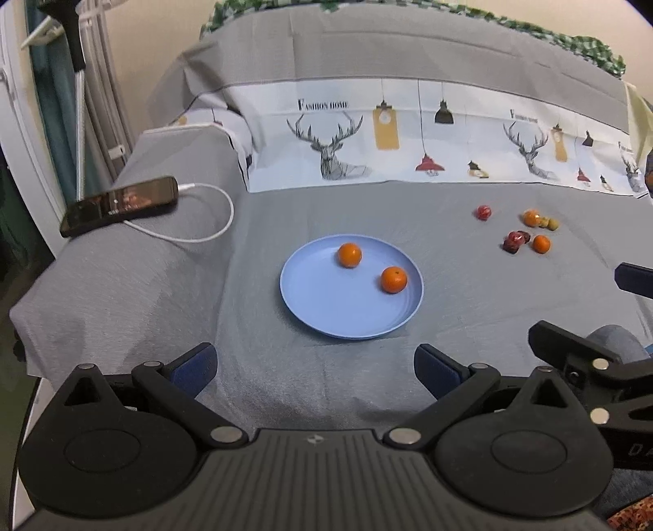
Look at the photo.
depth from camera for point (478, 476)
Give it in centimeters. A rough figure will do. 4 cm
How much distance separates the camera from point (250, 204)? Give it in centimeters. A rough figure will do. 62 cm
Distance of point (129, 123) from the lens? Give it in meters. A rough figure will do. 0.84 m
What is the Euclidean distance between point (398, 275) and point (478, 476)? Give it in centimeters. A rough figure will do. 38 cm
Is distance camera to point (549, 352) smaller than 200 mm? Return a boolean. True
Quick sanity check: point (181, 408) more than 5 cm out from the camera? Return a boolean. True
